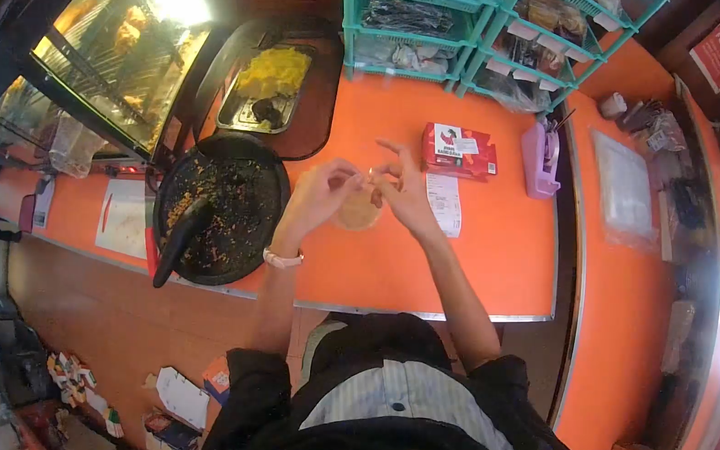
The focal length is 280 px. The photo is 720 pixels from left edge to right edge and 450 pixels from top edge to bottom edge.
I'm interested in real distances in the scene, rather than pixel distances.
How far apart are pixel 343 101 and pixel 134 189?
618 mm

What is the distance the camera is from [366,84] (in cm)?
66.2

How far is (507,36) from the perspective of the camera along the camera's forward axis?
21.06 inches

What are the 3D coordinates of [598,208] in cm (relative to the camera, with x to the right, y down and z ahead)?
(62.6, -5.0, 54.2)

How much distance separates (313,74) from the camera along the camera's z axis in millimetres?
653

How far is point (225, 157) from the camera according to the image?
23.61 inches

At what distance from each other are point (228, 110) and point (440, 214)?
0.599 m

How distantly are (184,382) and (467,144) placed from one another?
5.857 ft

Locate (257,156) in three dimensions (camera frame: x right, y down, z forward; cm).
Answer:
(-23.5, -15.8, 60.7)

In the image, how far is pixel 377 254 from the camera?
2.193 feet

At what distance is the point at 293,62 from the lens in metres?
0.647

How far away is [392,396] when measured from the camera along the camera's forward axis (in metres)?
0.243

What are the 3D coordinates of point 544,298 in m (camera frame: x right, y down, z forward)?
(0.511, 0.200, 0.637)

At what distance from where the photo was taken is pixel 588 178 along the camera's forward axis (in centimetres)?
56.7

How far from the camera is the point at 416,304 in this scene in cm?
70.4

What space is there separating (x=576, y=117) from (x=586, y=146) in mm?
103

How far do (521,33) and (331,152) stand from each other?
1.720ft
